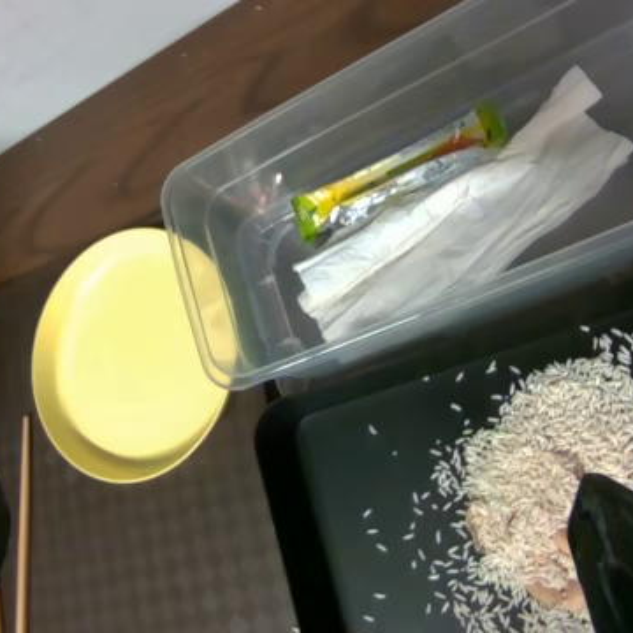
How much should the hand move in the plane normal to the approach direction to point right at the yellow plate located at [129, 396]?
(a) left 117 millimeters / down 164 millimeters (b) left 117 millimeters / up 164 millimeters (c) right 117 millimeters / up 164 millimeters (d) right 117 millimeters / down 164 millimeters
a
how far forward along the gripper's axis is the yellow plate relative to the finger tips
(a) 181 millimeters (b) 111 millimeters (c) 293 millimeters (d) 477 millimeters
c
